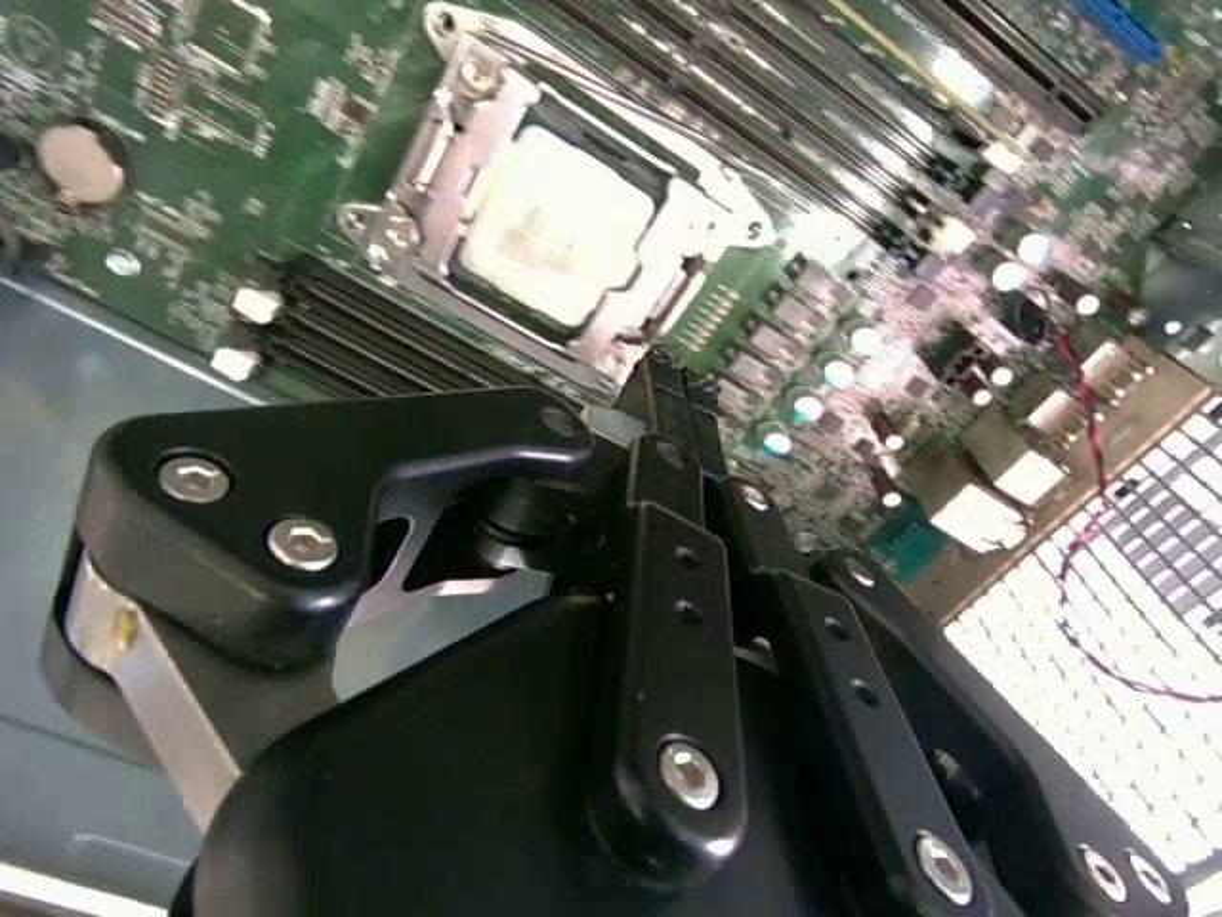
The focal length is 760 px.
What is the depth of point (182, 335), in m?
0.225
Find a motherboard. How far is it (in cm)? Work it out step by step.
Location: (863, 205)
Edge pixels: (75, 289), (1140, 289)
Size in pixels = 1140 - 75 = 1065 px
True size ~ 30.8 cm
Depth = focal length * true size / size in pixels = 760 * 30.8 / 1065 = 22.0 cm
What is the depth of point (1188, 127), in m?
0.194
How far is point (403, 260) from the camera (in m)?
0.210
